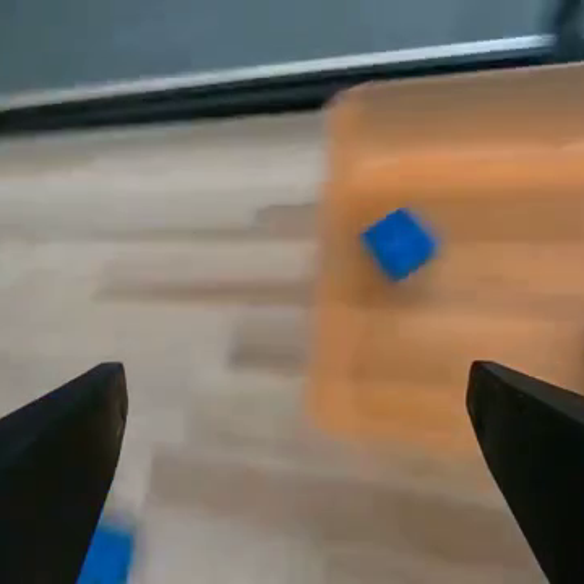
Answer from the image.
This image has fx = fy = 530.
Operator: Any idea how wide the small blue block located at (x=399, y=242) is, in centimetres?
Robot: 3.1 cm
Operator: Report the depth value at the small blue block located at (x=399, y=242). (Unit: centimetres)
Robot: That's 29.9 cm.
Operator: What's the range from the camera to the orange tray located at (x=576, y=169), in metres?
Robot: Close to 0.303 m.
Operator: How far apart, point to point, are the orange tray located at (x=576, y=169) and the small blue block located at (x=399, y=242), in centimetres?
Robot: Approximately 11.3 cm.
